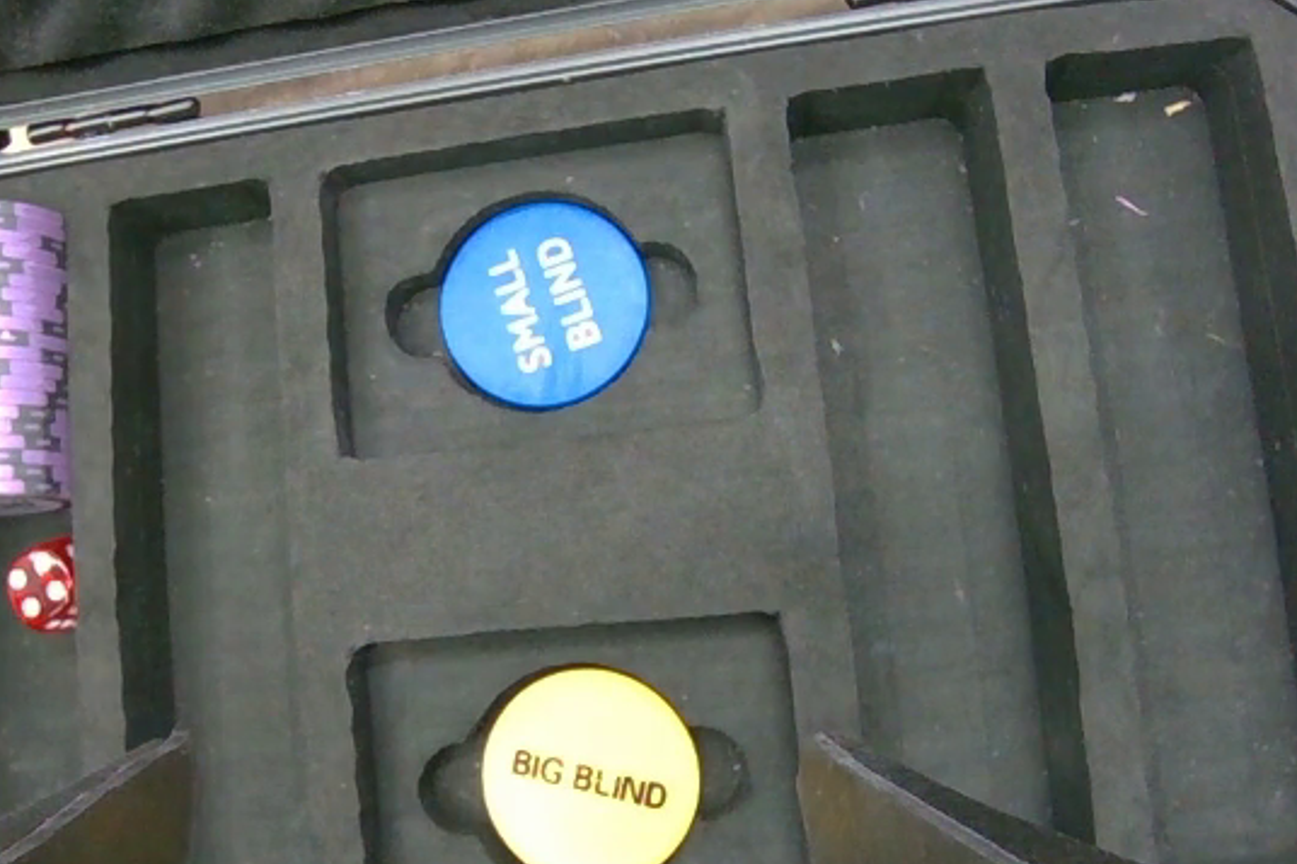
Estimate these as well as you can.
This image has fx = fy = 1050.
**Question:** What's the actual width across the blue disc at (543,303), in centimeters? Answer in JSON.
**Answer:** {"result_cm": 4.9}

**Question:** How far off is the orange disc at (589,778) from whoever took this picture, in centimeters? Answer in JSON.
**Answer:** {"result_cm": 23.2}

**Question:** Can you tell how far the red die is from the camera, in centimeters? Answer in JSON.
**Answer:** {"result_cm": 24.3}

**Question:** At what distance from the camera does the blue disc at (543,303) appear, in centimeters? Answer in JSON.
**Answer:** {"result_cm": 24.3}

